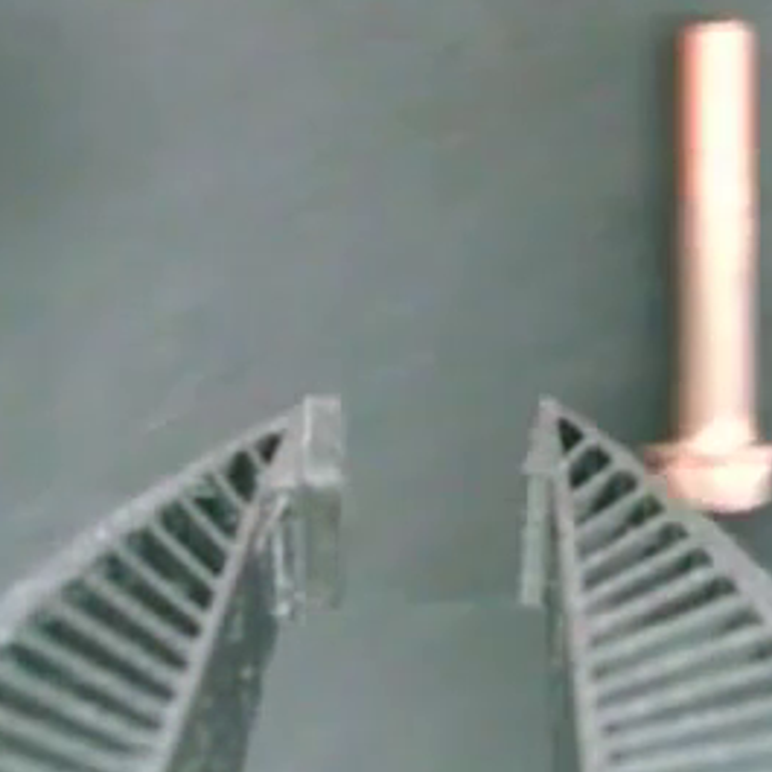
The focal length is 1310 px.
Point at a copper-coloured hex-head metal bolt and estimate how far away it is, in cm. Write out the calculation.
Pixel: (721, 470)
Opposite edges: (715, 508), (749, 34)
Span in pixels = √((749 - 715)² + (508 - 34)²) = 475 px
True span ≈ 7.4 cm
Distance = focal length · true span / span in pixels = 1310 · 7.4 / 475 = 20.4 cm
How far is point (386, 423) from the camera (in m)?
0.203
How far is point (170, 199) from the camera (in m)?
0.202
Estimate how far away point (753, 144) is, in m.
0.206
